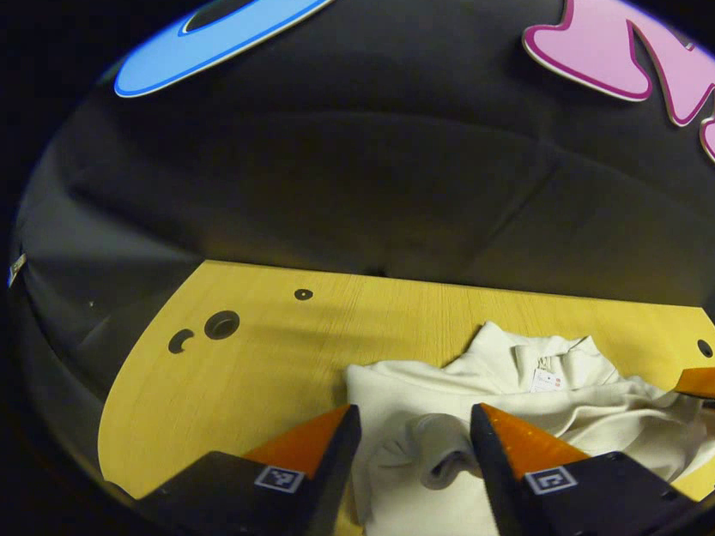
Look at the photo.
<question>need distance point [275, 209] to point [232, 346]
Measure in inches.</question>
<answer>7.3 inches</answer>
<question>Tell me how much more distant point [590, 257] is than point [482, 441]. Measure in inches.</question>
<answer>5.9 inches</answer>
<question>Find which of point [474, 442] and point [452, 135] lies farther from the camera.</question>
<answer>Point [452, 135]</answer>
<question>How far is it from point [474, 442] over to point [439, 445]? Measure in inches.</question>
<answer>0.8 inches</answer>
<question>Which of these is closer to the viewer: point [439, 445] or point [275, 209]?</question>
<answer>Point [439, 445]</answer>
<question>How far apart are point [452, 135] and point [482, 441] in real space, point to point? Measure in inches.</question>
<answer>9.0 inches</answer>
